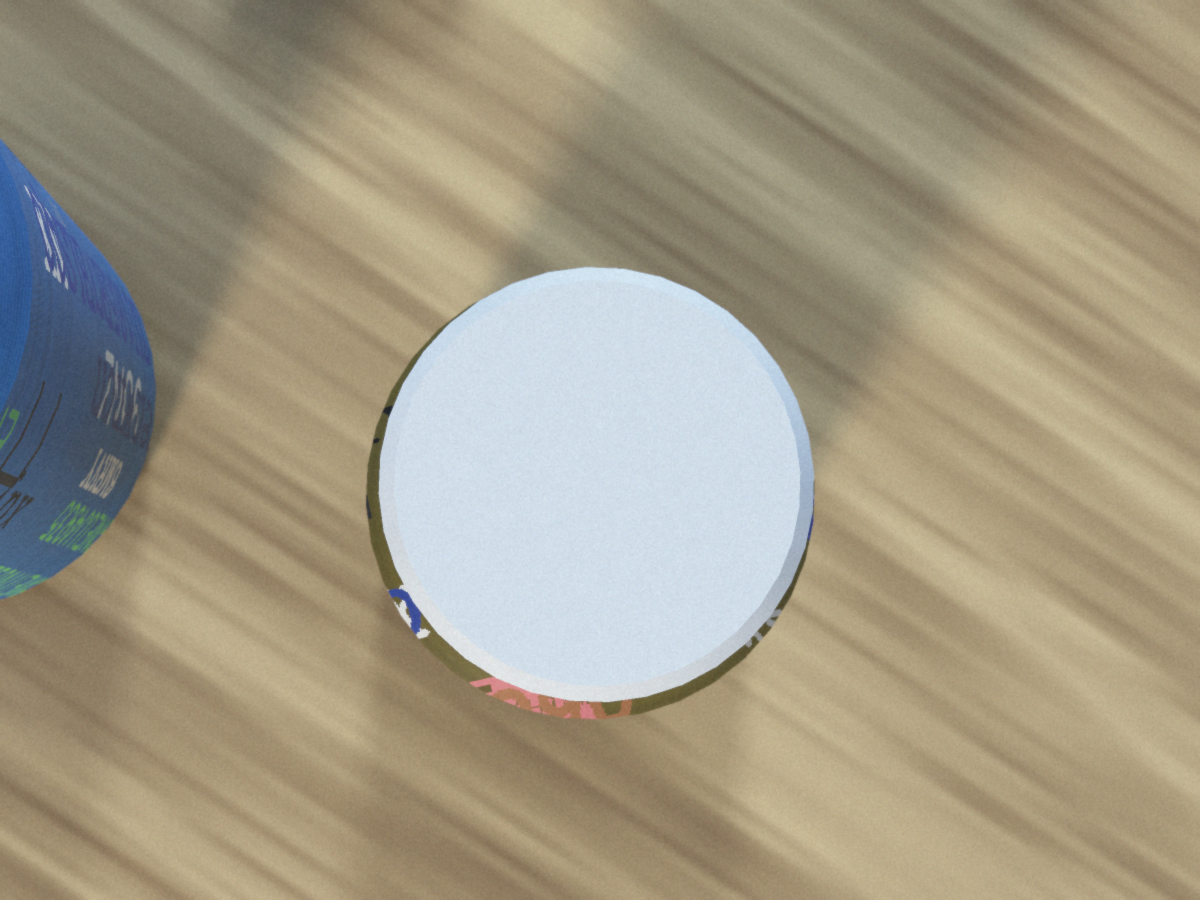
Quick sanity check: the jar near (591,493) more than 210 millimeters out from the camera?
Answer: Yes
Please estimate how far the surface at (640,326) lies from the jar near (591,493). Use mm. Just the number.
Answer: 22
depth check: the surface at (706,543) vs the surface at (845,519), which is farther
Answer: surface at (845,519)
